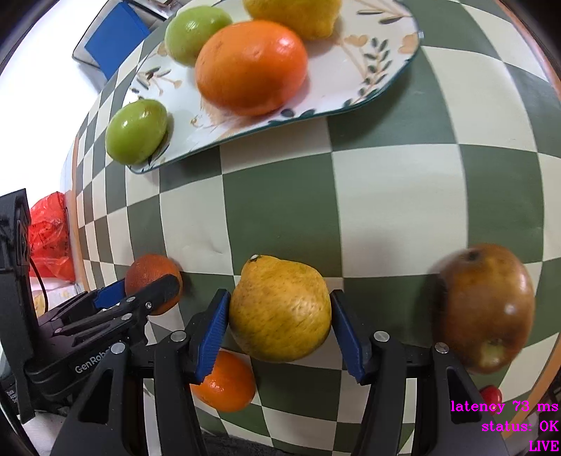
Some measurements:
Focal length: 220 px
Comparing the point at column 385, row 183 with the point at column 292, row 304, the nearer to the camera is the point at column 292, row 304.
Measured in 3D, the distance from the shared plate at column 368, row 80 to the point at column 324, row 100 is 2.8 cm.
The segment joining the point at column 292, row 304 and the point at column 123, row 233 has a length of 25.8 cm.
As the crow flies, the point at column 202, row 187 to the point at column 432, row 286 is 17.8 cm.
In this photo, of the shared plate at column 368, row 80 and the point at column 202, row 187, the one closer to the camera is the shared plate at column 368, row 80.
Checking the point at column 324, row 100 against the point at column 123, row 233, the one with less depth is the point at column 324, row 100.
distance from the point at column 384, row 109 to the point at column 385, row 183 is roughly 4.6 cm
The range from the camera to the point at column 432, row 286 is 10.5 cm.
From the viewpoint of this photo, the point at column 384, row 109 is 10.0 cm away.
